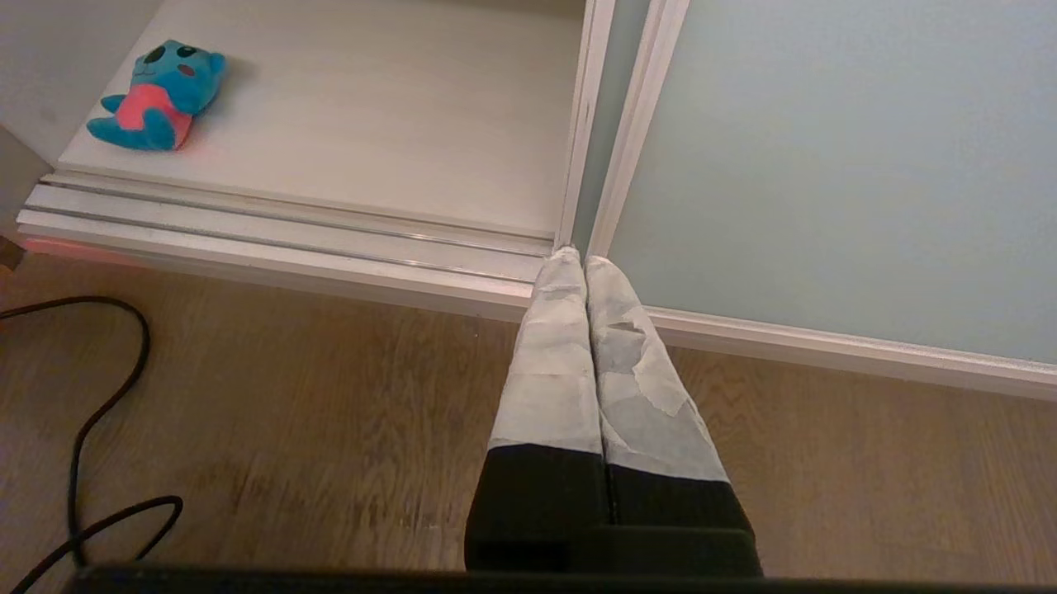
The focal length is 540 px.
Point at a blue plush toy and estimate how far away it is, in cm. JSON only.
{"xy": [177, 73], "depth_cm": 69.2}
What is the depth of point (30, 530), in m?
0.605
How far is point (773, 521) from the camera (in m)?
0.650
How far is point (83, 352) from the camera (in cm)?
68.9
